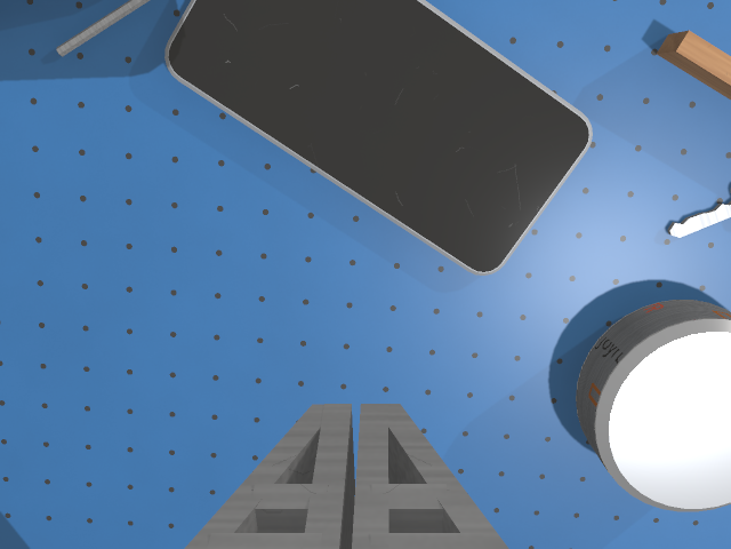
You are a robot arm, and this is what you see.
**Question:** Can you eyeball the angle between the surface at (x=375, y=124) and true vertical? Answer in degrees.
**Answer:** around 90 degrees

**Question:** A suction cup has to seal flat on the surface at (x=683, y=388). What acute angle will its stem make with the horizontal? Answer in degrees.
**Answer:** around 90 degrees

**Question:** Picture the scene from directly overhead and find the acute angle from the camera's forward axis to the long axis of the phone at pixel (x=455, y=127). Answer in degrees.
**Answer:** around 55 degrees

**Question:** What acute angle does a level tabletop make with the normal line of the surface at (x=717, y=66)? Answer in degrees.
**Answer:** around 90 degrees

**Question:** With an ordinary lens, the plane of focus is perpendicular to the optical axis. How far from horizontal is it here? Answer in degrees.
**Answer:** around 14 degrees

